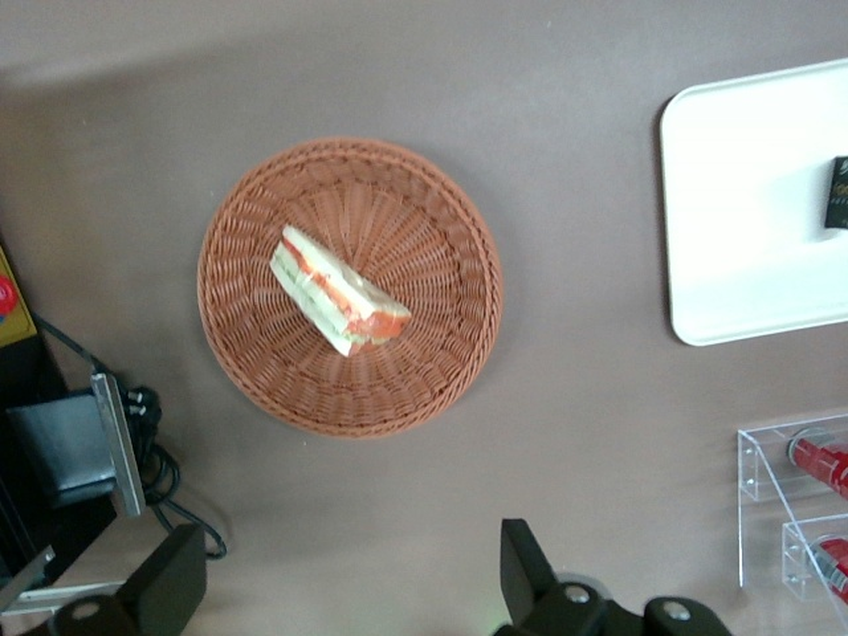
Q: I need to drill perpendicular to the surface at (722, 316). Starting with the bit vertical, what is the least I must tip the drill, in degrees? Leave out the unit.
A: 0
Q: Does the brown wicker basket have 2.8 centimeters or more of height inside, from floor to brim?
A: yes
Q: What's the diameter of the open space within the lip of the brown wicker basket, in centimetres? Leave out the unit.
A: 27.6
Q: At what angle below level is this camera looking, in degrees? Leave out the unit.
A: 77
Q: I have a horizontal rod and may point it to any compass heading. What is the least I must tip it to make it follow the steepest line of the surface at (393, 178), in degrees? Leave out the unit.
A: 61
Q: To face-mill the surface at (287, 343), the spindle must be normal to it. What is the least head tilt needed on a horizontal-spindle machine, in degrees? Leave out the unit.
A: 88
